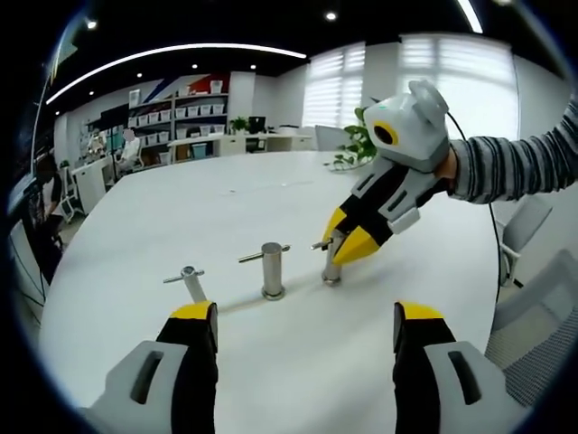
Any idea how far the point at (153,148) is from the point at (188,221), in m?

5.020 metres

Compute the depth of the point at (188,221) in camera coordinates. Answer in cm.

33.0 centimetres

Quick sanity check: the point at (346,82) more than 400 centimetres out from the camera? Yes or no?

no

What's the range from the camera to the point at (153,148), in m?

3.470 metres

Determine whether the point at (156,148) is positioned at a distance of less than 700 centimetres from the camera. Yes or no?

yes

